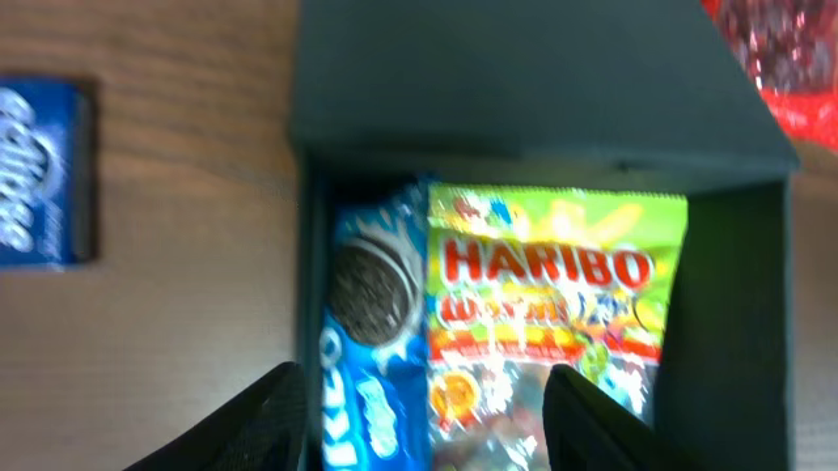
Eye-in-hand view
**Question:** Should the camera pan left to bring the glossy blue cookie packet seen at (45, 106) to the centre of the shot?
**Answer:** Yes

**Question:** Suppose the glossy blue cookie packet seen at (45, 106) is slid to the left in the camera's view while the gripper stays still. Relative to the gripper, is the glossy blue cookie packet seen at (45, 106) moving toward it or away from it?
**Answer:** Away from it

